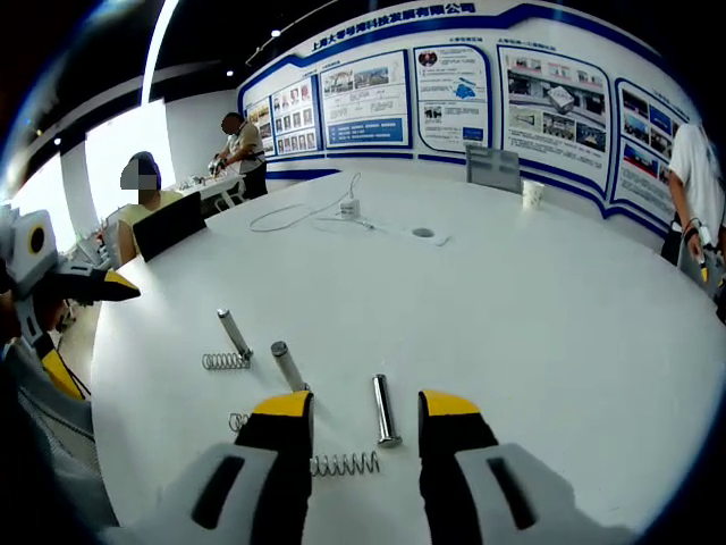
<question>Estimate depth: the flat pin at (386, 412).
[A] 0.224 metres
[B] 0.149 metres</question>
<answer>B</answer>
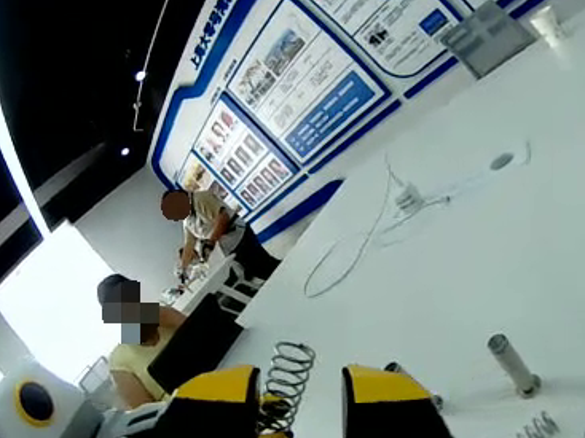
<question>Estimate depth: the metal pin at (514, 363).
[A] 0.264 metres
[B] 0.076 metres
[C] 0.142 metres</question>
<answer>C</answer>
